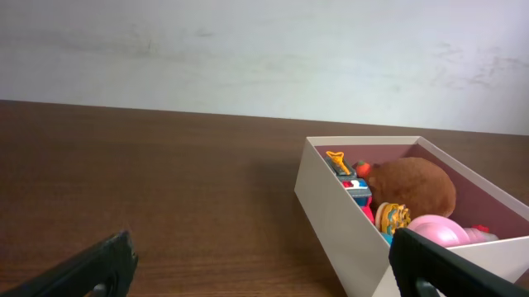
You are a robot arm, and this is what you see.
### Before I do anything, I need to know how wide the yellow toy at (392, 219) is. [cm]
About 4.0 centimetres.

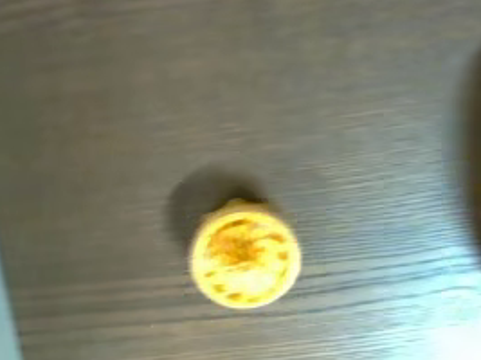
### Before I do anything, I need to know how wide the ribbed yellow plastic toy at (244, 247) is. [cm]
About 5.4 centimetres.

